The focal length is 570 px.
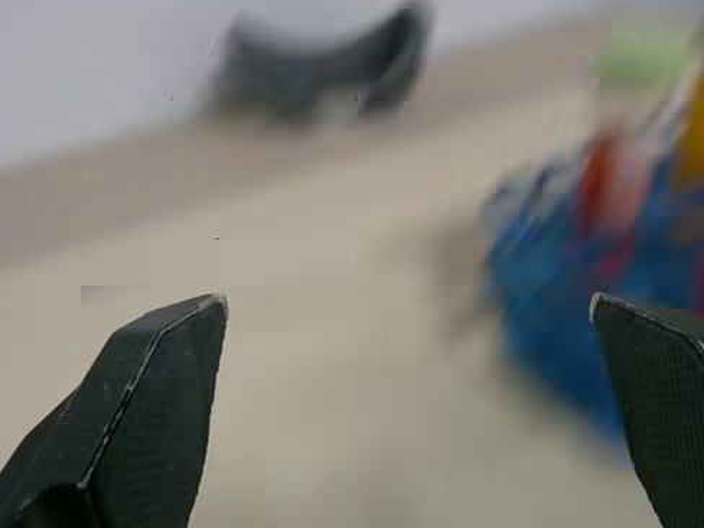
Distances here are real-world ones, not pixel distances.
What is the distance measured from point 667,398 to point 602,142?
177mm

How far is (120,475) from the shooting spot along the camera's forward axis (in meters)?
0.062

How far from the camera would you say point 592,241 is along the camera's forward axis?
0.249 metres

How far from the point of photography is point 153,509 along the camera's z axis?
6.8 centimetres

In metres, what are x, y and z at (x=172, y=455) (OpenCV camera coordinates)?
(-0.023, 0.025, 0.075)

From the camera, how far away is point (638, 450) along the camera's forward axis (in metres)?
0.087

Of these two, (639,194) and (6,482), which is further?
(639,194)

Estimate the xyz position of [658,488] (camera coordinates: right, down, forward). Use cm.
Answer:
(4.4, 3.2, 8.1)

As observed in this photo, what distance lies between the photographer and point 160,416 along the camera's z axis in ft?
0.234

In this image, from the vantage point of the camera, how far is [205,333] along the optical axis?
91 mm

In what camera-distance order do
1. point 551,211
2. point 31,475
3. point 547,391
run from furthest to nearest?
point 551,211 → point 547,391 → point 31,475

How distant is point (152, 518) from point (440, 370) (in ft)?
0.647

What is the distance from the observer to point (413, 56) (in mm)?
515

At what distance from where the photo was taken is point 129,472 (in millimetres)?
63

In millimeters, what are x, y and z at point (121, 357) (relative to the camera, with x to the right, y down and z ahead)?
(-28, 11, 70)

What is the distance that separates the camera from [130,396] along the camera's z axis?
0.065 m

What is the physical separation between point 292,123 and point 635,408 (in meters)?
0.469

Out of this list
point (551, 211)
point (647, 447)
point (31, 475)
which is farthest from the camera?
point (551, 211)

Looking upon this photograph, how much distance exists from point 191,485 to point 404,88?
19.34 inches

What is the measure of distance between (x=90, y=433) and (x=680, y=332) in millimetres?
74

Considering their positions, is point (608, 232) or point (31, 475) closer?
point (31, 475)

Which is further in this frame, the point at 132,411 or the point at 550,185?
the point at 550,185

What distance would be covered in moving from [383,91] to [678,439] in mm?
476
